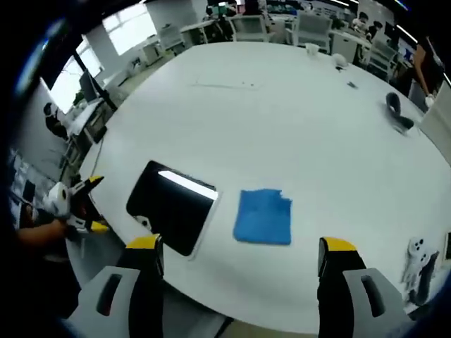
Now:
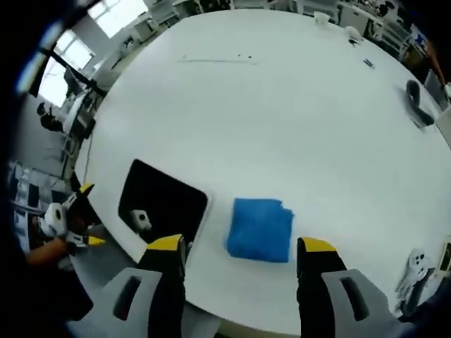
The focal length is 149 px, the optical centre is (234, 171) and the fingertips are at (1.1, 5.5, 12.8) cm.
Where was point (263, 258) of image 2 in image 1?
[266, 242]
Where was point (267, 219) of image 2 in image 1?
[269, 207]
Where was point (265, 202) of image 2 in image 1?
[267, 192]
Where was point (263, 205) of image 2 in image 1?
[266, 195]
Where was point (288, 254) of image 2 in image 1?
[290, 238]
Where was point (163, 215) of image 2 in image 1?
[172, 209]
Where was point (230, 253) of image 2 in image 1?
[236, 238]
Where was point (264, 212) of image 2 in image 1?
[266, 201]
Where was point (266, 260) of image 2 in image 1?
[269, 243]
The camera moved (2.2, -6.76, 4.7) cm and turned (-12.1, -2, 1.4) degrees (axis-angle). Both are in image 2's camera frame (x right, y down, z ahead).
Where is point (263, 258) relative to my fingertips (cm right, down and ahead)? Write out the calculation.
Same point in image 1: (266, 242)
Lens distortion: too large to triangulate
Depth ≈ 20.0 cm
Right of the camera ≈ 4.5 cm
Down from the camera ≈ 13.6 cm
Offset = (right, down, depth) − fingertips = (4.5, 13.6, 20.0) − (1.1, 5.5, 12.8) = (3.4, 8.1, 7.2) cm
Would closing now pinch that exact spot? no
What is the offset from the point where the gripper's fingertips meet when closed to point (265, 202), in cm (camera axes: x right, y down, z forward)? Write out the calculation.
Same point in image 1: (267, 192)
Lens distortion: small
With the camera's turn undone = (267, 192) rotated by (12.1, 2, -1.4) degrees = (272, 160)
Disparity in y = 160 − 202 = -42 px
Pixels from centre = 160 − 171 = -11 px
Depth = (focal length × move down − pixels from centre × move ahead) ÷ disparity = (149 × (-6.76) − (-11) × 4.7) ÷ (-42) = (-1007.24 − (-51.7)) ÷ (-42) = -955.54 ÷ (-42) = 22.8 cm
Right of the camera ≈ 4.9 cm
Down from the camera ≈ 4.9 cm
Offset = (right, down, depth) − fingertips = (4.9, 4.9, 22.8) − (1.1, 5.5, 12.8) = (3.8, -0.6, 10.0) cm
Would closing now pinch that exact spot? no
